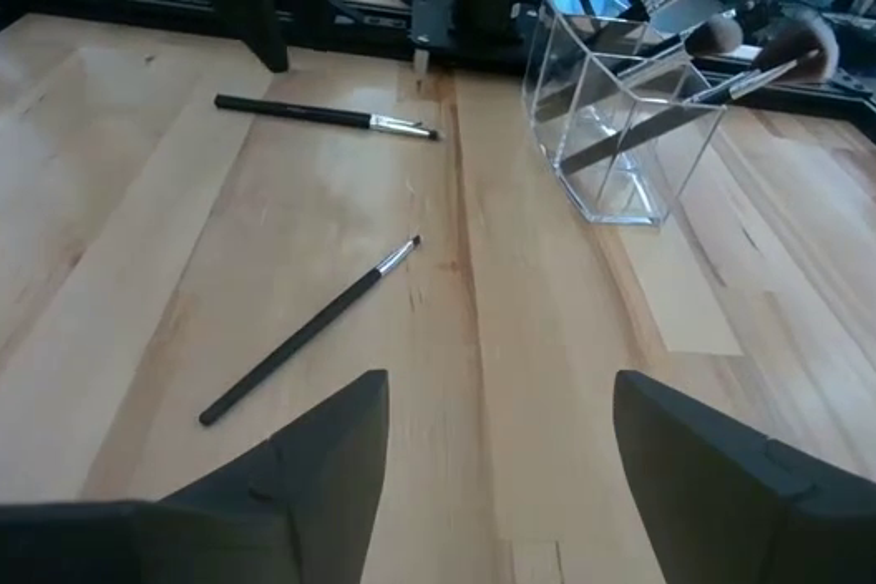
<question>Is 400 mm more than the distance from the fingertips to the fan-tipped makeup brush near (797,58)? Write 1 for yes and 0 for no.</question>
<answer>1</answer>
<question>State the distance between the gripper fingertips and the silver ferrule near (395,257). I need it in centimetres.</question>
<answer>17.3</answer>
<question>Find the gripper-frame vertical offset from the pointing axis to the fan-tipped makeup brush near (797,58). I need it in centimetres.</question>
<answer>up by 7.5</answer>
